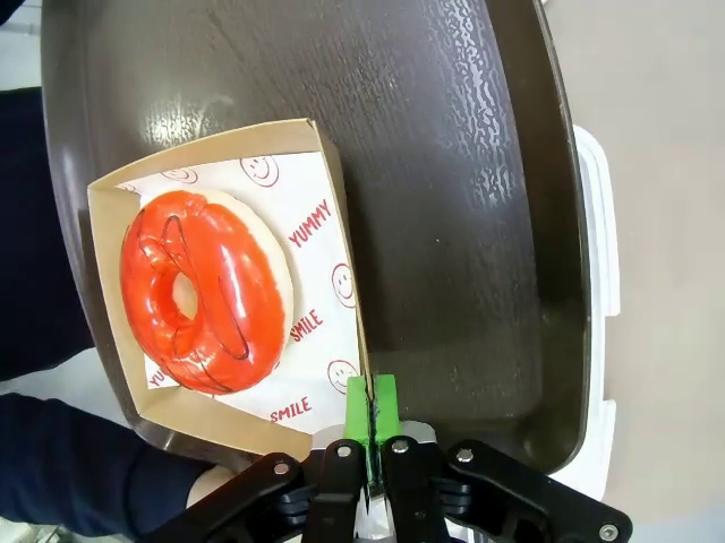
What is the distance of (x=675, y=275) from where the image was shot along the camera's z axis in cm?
32.5

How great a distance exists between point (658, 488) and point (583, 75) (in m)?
0.509

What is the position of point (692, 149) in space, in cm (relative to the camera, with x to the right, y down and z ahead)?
(31.9, -12.3, 28.8)

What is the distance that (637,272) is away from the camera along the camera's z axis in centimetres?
33.6

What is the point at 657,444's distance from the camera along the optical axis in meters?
0.373

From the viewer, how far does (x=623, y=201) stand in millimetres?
324

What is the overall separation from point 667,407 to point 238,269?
0.475 metres

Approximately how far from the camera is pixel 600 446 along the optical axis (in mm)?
371

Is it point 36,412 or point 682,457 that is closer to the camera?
point 36,412

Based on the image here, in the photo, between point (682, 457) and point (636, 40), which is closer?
point (636, 40)

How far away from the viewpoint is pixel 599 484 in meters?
0.380

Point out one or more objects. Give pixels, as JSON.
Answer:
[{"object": "donut carton", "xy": [205, 160]}]

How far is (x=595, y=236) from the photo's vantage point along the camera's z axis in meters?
0.323

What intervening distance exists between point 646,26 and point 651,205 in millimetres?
177

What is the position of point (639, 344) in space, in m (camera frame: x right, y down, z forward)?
(0.288, 0.070, 0.353)

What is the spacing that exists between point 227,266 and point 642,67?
1.283ft

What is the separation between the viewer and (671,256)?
12.68 inches

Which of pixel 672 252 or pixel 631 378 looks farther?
pixel 631 378
